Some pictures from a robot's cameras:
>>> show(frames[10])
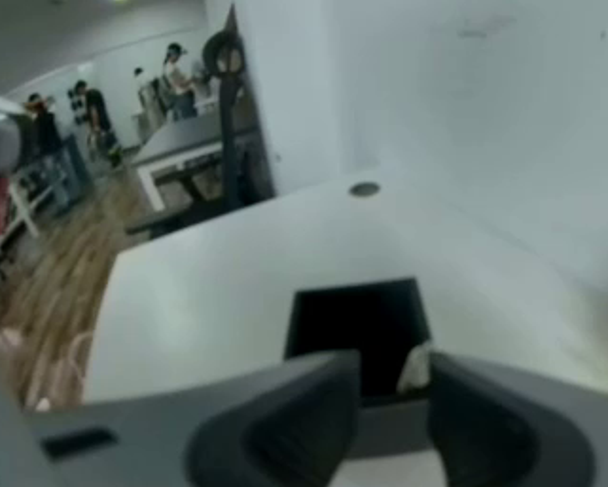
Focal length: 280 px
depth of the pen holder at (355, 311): 20.1cm
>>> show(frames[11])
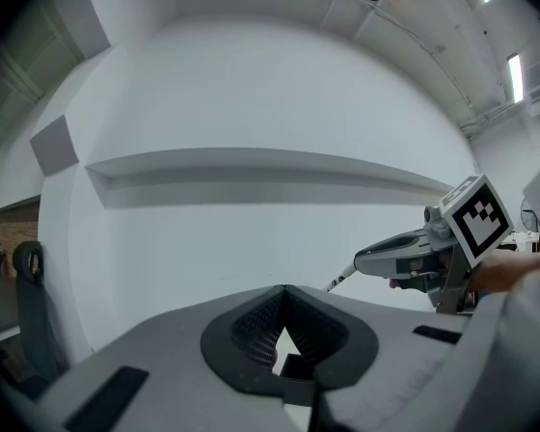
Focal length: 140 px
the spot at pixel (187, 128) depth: 40.2cm
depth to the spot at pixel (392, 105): 58.3cm
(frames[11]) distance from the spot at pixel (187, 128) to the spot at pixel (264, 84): 34.7cm
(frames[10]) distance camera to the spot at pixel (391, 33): 42.1cm
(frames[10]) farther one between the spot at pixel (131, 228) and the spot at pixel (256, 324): The spot at pixel (131, 228)
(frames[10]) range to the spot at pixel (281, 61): 72.2cm
